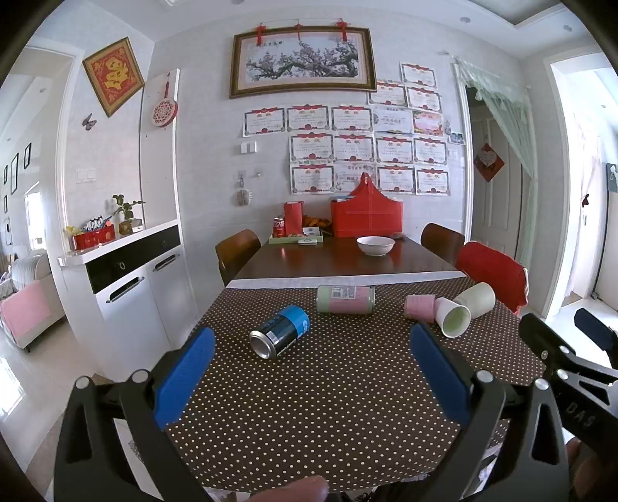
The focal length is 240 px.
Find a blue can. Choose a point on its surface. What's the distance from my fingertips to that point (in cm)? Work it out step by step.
Where the fingertips would meet: at (310, 320), depth ≈ 13.1 cm
Blue can: at (281, 336), depth ≈ 41.6 cm
Ahead = object depth − fingertip depth = 41.6 − 13.1 = 28.5 cm
Right of the fingertips ≈ -5.4 cm
Down from the fingertips ≈ 10.8 cm
Distance = √(ahead² + right² + down²) = √(28.5² + (-5.4)² + 10.8²) = 31.0 cm
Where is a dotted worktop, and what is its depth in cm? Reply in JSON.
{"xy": [309, 406], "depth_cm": 31.3}
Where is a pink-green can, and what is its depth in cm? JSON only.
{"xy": [344, 299], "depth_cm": 54.2}
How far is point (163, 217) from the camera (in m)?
1.54
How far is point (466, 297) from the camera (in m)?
0.47
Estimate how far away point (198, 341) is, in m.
0.09
